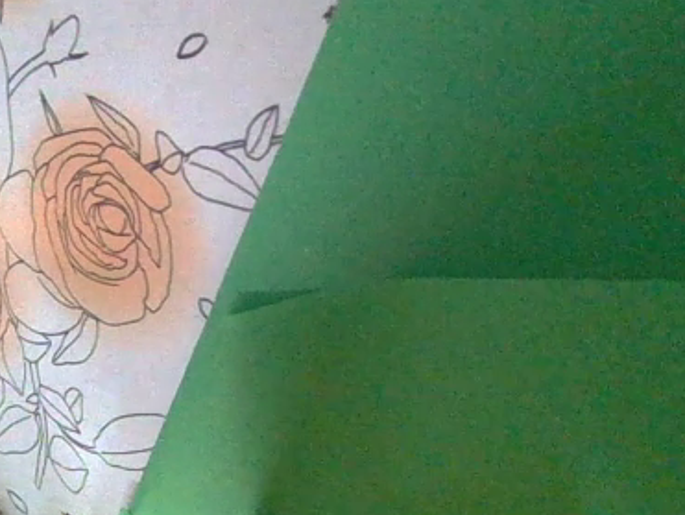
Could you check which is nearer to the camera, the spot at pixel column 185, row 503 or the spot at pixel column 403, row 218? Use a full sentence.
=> Looking at the spot at pixel column 185, row 503 and the spot at pixel column 403, row 218, the camera sits closer to the spot at pixel column 403, row 218.
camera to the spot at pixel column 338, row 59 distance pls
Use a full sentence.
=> In this image, the depth of the spot at pixel column 338, row 59 is roughly 6.8cm.
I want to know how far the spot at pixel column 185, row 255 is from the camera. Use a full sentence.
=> From the lens, the spot at pixel column 185, row 255 is about 8.4cm away.
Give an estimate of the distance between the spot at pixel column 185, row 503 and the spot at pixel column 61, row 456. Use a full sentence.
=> The straight-line distance between the spot at pixel column 185, row 503 and the spot at pixel column 61, row 456 is 2.9cm.
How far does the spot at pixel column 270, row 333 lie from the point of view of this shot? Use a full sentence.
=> The range from the camera to the spot at pixel column 270, row 333 is 7.9cm.
